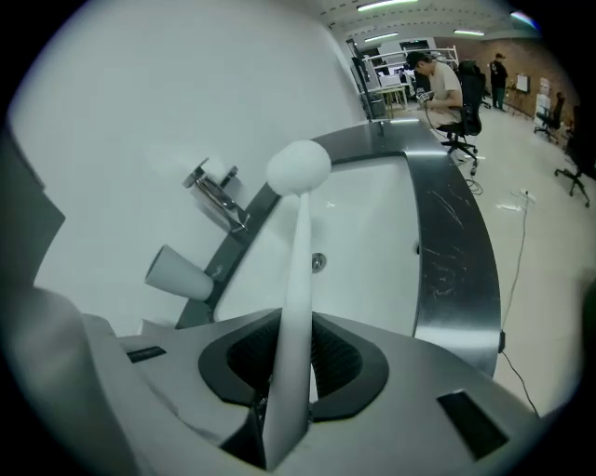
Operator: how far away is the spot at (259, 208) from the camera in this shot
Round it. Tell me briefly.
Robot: In this image, the depth of the spot at (259, 208) is roughly 16 in.
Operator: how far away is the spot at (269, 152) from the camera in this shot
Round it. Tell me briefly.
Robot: In this image, the depth of the spot at (269, 152) is roughly 21 in.
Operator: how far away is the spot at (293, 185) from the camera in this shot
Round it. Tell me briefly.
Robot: In this image, the depth of the spot at (293, 185) is roughly 8 in.
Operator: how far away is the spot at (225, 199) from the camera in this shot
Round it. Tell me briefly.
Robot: In this image, the depth of the spot at (225, 199) is roughly 13 in.
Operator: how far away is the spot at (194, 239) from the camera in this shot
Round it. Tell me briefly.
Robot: In this image, the depth of the spot at (194, 239) is roughly 13 in.
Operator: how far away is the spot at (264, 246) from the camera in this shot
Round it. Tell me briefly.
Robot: In this image, the depth of the spot at (264, 246) is roughly 13 in.
